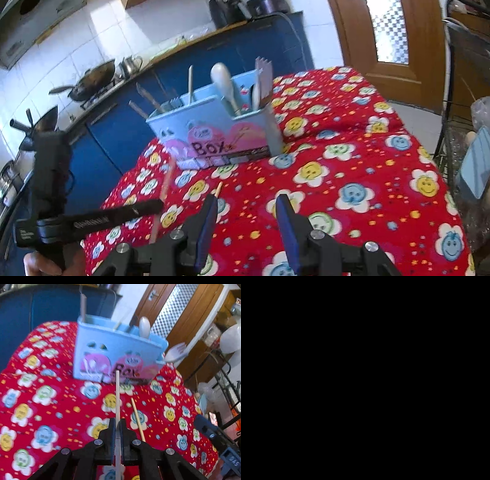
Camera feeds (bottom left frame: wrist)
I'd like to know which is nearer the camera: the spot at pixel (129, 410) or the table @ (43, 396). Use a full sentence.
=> Between the spot at pixel (129, 410) and the table @ (43, 396), the one closer to the camera is the table @ (43, 396).
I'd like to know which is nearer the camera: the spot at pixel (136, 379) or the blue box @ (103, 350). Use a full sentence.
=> Between the spot at pixel (136, 379) and the blue box @ (103, 350), the one closer to the camera is the blue box @ (103, 350).
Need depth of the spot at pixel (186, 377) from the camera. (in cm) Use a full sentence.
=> The camera is separated from the spot at pixel (186, 377) by 108.3 centimetres.
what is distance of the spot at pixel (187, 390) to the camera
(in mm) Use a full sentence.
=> The spot at pixel (187, 390) sits 327 millimetres from the camera.
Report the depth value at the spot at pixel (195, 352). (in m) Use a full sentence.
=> The spot at pixel (195, 352) sits 1.058 metres from the camera.
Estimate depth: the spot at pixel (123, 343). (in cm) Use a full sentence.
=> From the lens, the spot at pixel (123, 343) is about 15.6 centimetres away.
